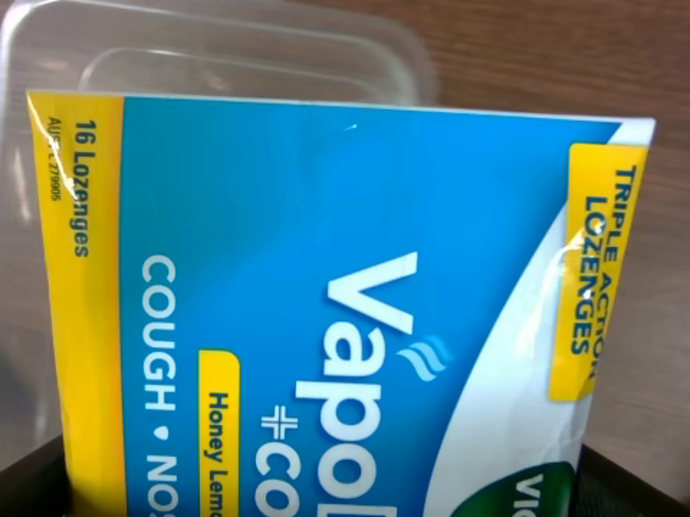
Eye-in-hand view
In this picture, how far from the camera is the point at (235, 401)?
It's 60 mm away.

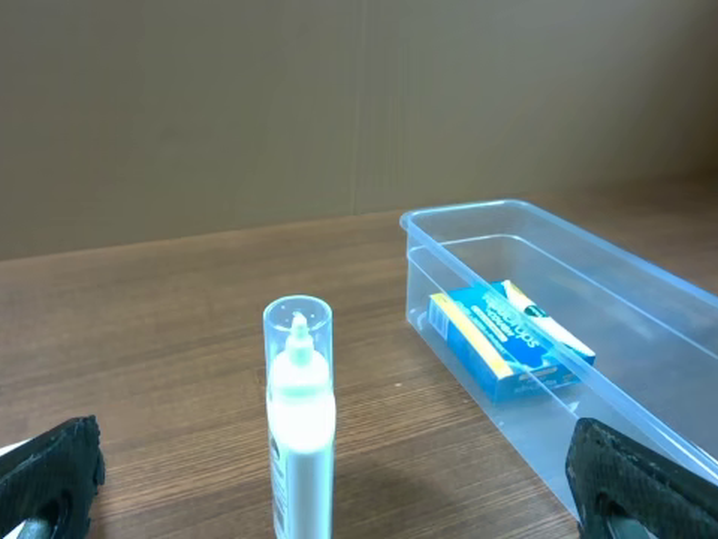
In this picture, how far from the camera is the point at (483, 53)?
It's 636 mm away.

